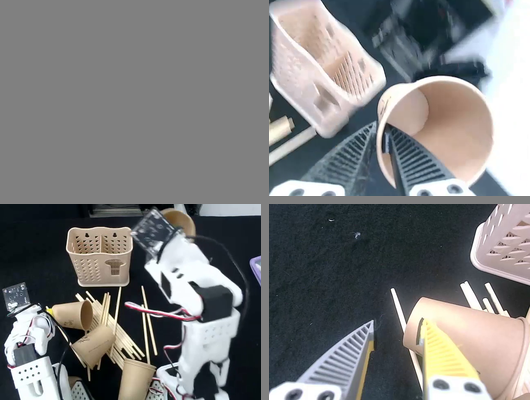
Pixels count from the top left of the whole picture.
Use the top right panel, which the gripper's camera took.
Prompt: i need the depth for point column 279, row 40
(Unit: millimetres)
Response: 244 mm

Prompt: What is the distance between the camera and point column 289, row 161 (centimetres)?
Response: 30.9 cm

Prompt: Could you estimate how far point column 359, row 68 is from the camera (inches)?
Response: 12.0 in

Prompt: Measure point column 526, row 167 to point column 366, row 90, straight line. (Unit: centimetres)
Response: 70.5 cm

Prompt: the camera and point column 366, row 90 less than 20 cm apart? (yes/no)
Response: No

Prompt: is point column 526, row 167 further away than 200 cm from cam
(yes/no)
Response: No

